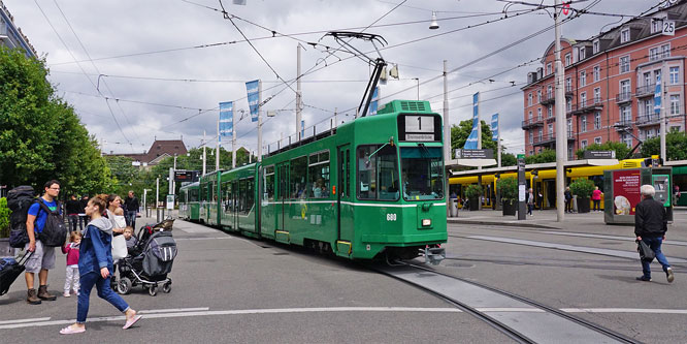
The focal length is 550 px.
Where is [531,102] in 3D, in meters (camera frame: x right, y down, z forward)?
(25.18, -9.24, 73.00)

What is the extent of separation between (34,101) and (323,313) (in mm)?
17960

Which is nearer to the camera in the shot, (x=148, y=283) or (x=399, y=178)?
(x=148, y=283)

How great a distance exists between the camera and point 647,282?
9.02m

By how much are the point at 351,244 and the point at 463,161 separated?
19.6 metres

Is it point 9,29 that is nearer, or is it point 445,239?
point 445,239

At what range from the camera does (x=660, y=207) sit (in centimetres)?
905

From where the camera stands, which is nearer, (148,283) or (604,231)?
(148,283)

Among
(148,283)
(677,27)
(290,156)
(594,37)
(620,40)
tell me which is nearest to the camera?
(148,283)

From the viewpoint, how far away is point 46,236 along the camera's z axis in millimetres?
7684

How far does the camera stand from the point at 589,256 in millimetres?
12352

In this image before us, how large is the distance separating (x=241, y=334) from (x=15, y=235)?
4.08m

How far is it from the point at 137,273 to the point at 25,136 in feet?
47.2

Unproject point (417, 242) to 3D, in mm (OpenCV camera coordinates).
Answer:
(1348, 1282, 9977)

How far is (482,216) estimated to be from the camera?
3108 centimetres

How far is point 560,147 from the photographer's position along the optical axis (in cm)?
2314

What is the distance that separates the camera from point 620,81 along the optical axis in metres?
56.3

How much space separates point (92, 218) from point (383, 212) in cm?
522

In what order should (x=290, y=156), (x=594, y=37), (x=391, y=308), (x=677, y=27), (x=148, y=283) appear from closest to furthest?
(x=391, y=308) < (x=148, y=283) < (x=290, y=156) < (x=594, y=37) < (x=677, y=27)

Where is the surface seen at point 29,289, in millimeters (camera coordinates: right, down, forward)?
(-4409, 1651, 7660)

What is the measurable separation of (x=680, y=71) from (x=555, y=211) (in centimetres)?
2533

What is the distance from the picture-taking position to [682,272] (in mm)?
10008

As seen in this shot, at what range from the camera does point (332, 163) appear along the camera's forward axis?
1141 centimetres
